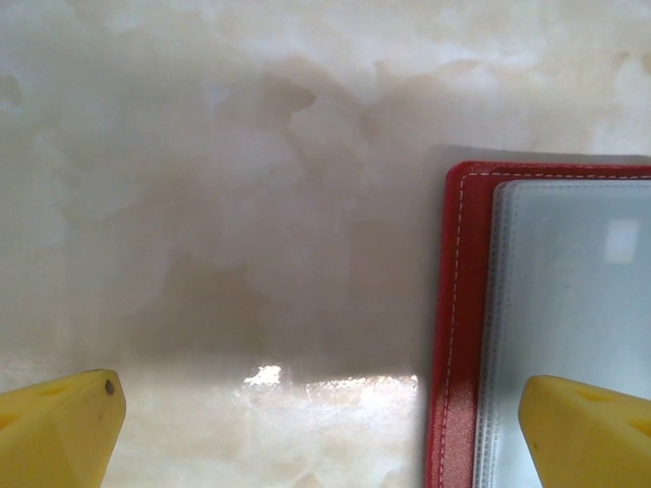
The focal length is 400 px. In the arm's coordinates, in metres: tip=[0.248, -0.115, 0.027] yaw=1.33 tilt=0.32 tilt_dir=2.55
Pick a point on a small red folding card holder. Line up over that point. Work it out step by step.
Small red folding card holder: at (471, 183)
Spot straight below the gripper: (315, 361)
Gap right in the image ≈ 0.039 m
Gap up in the image ≈ 0.049 m
Image right, in the arm's axes = (cos(yaw), sin(yaw)) = (cos(1.33), sin(1.33)) = (0.238, 0.971)
Image up, in the arm's axes = (-sin(yaw), cos(yaw)) = (-0.971, 0.238)
Move = gap right · image right + gap up · image up = 0.039 · (0.238, 0.971) + 0.049 · (-0.971, 0.238) = (-0.038, 0.050) m
Goal = tip + move = (0.248, -0.115) + (-0.038, 0.050) = (0.210, -0.065) m
Distance to move = √((-0.038)² + 0.050²) = 0.063 m
Already lined up (within 0.02 m)? 0.063 ≥ 0.02, so no
